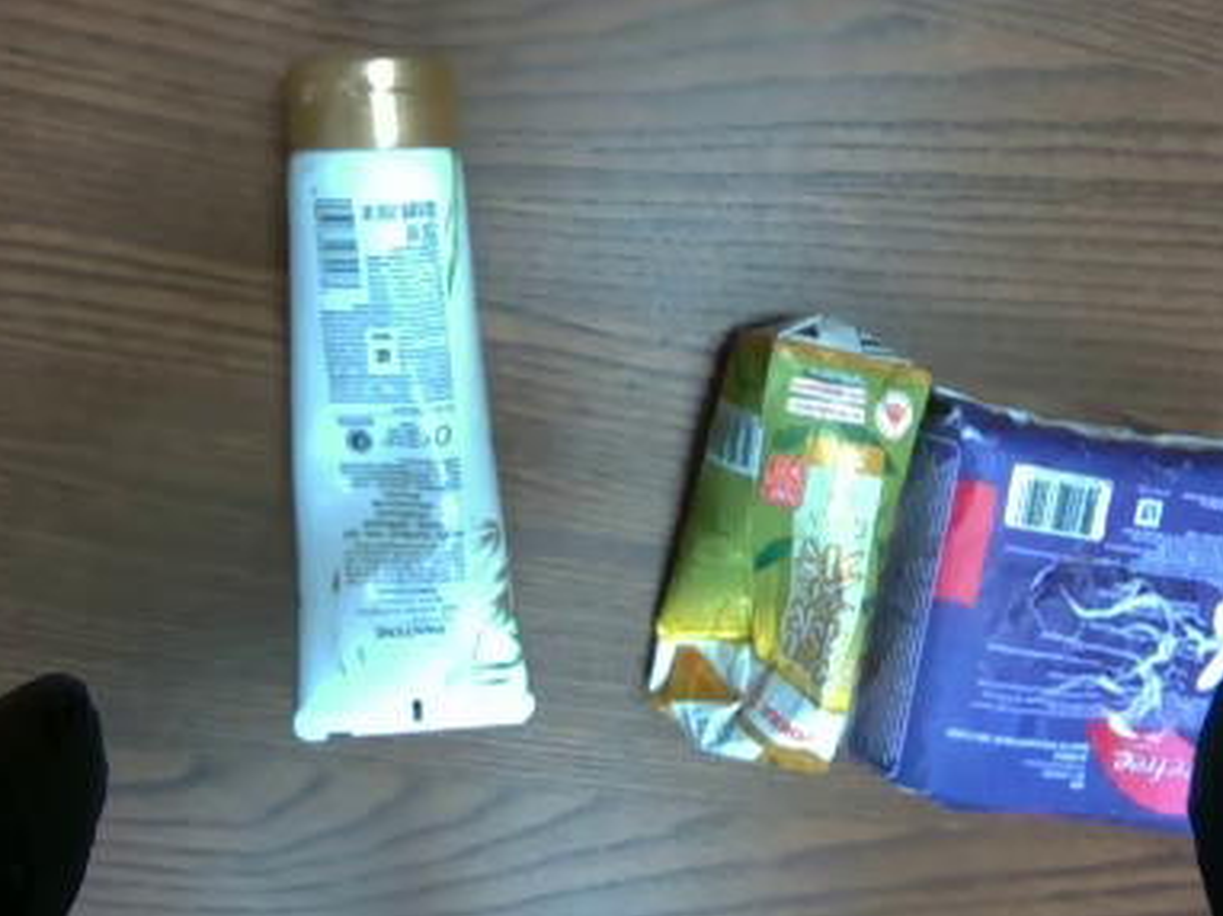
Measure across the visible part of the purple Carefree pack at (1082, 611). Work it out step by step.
Physical size ≈ 12.1 cm
Edge pixels: (1047, 812), (1115, 430)
Apparent size = √((1115 − 1047)² + (812 − 430)²) = 388 px
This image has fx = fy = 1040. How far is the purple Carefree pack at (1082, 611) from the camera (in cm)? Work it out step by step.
Depth = focal length × physical size ÷ apparent size = 1040 × 12.1 ÷ 388 = 32.4 cm
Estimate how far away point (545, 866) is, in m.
0.359
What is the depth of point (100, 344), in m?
0.323
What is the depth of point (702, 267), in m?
0.349
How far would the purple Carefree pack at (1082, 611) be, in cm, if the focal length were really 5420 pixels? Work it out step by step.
Depth = focal length × physical size ÷ apparent size = 5420 × 12.1 ÷ 388 = 169.0 cm
